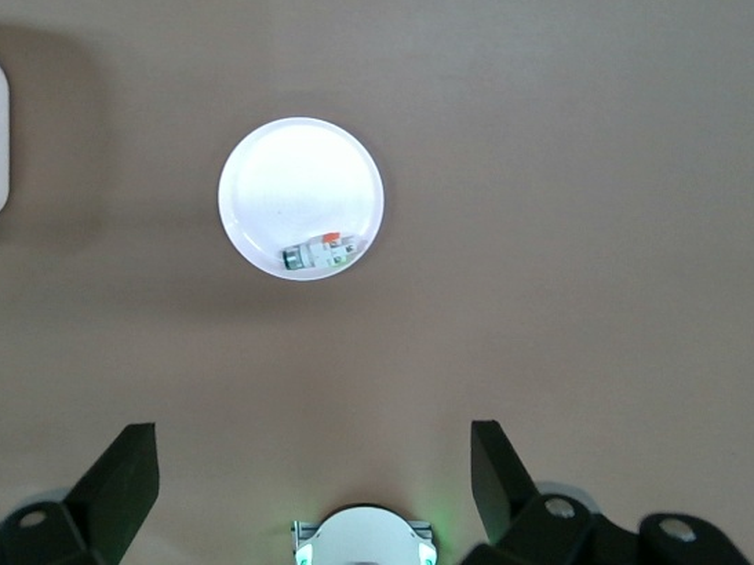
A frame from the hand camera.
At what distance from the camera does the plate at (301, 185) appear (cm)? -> 60.8 cm or so.
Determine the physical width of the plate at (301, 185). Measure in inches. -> Close to 7.3 in.
